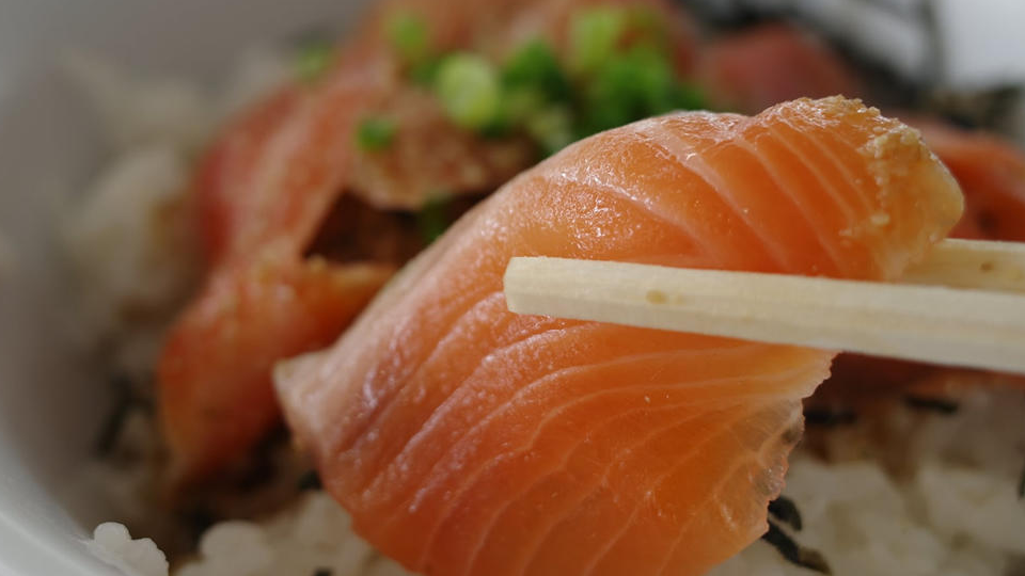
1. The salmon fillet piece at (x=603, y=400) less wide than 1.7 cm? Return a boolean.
False
